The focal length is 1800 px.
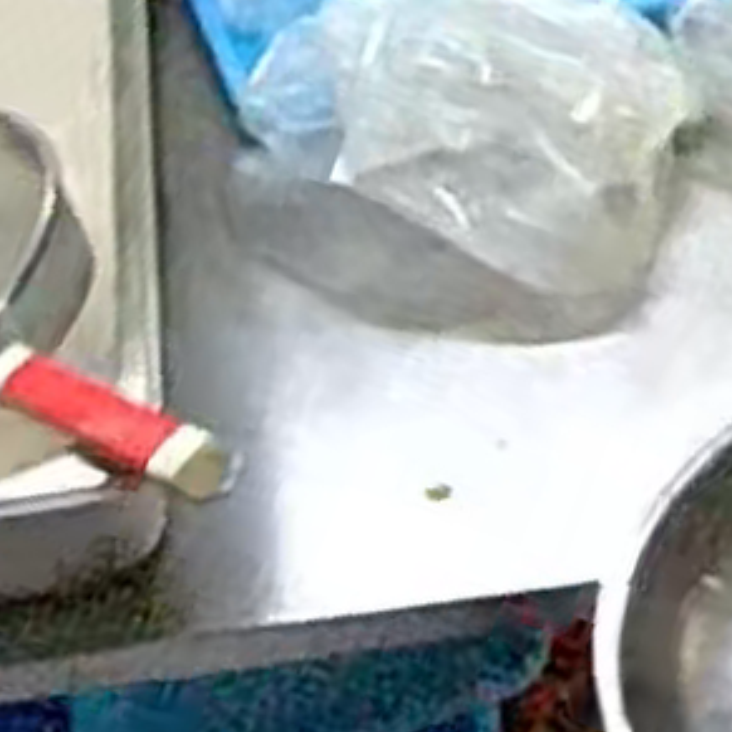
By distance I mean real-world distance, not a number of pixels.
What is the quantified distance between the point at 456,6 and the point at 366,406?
0.204 m

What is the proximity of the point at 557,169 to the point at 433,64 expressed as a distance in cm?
7.9

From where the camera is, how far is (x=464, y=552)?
859 millimetres

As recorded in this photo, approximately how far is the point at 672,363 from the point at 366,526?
0.557 feet

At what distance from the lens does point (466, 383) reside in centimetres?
89.5

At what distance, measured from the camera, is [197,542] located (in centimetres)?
90.6

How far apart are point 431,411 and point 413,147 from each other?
0.433 feet

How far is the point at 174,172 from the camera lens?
3.135 ft

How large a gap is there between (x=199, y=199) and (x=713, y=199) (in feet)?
0.881

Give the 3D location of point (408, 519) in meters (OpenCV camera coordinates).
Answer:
(0.021, 0.074, 0.876)

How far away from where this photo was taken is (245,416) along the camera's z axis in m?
0.929

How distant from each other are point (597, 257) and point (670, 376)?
69 millimetres

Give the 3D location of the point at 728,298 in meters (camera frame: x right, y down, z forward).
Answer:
(0.179, -0.033, 0.882)

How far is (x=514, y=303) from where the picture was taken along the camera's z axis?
89.9 centimetres

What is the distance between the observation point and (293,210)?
0.934 meters

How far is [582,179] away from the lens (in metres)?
0.866

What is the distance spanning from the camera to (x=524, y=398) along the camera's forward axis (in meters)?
0.884

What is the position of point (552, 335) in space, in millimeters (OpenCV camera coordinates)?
(92, -15, 891)
